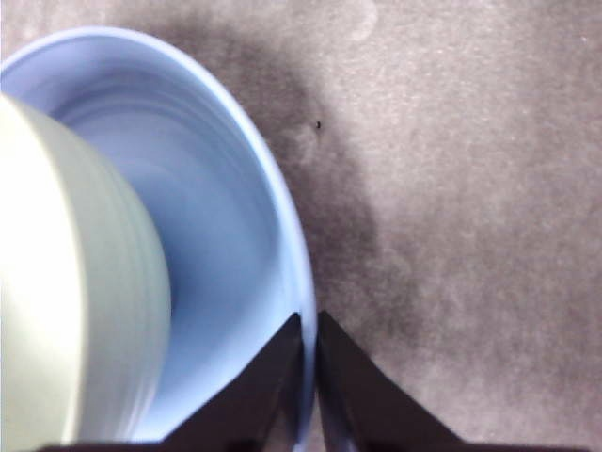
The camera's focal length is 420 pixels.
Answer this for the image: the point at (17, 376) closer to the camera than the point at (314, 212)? Yes.
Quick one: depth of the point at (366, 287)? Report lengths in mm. Depth: 131 millimetres.
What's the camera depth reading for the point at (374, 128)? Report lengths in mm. It's roughly 132 millimetres from the lens.
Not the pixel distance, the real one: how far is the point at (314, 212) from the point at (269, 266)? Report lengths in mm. They're about 25 millimetres apart.
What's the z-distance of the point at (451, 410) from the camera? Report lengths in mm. 118 millimetres.
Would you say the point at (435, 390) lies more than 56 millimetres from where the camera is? Yes.
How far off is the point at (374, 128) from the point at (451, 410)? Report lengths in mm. Approximately 85 millimetres.
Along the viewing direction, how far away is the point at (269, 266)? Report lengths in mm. Its depth is about 128 millimetres.
